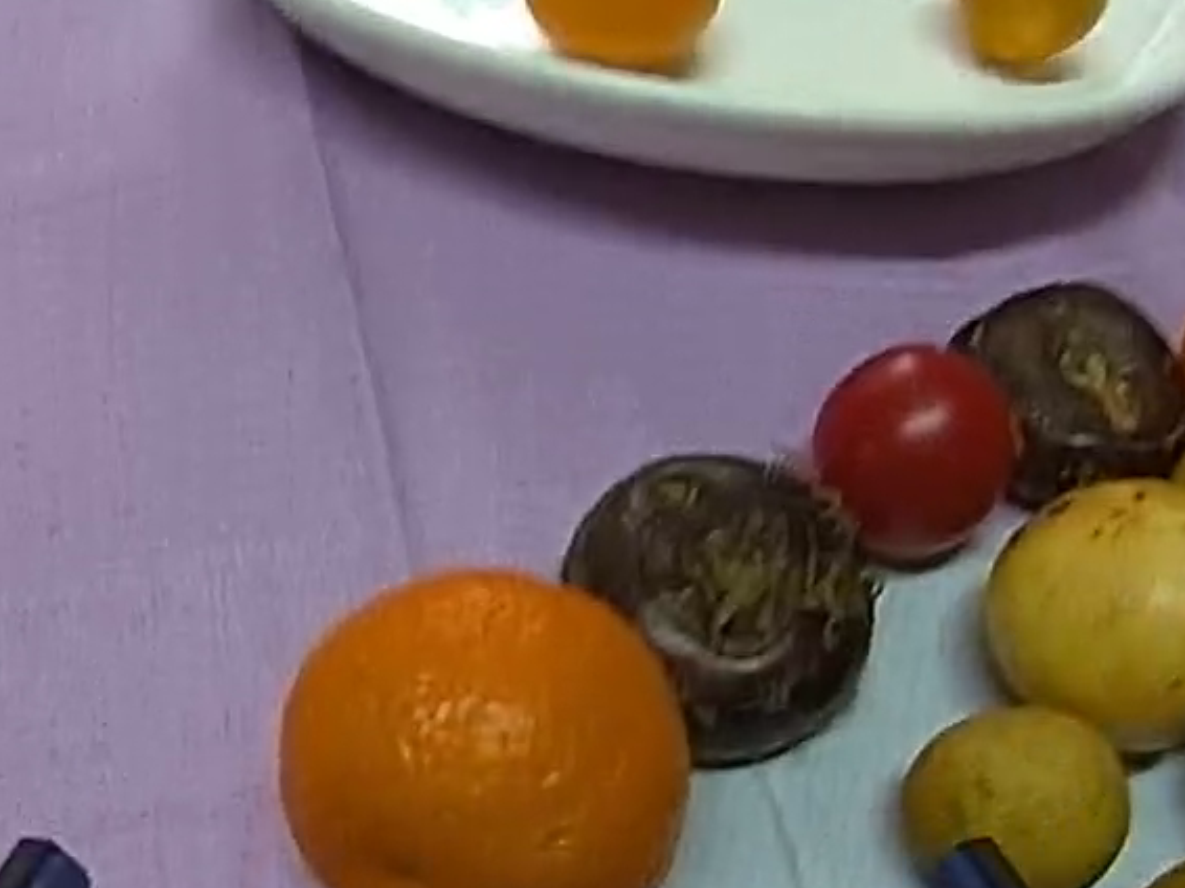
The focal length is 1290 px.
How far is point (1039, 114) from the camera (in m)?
0.199
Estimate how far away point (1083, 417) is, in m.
0.182
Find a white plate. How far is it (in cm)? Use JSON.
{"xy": [832, 65], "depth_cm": 25.9}
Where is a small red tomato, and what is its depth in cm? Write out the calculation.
Position in the image: (913, 442)
Opposite edges: (862, 365), (975, 529)
Apparent size = √((975 − 862)² + (529 − 365)²) = 199 px
Actual size ≈ 2.8 cm
Depth = focal length × actual size ÷ apparent size = 1290 × 2.8 ÷ 199 = 18.2 cm
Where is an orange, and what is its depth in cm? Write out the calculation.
Position in the image: (482, 736)
Opposite edges: (281, 773), (687, 773)
Apparent size = 687 − 281 = 406 px
Actual size ≈ 4.2 cm
Depth = focal length × actual size ÷ apparent size = 1290 × 4.2 ÷ 406 = 13.3 cm
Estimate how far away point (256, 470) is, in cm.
19.3
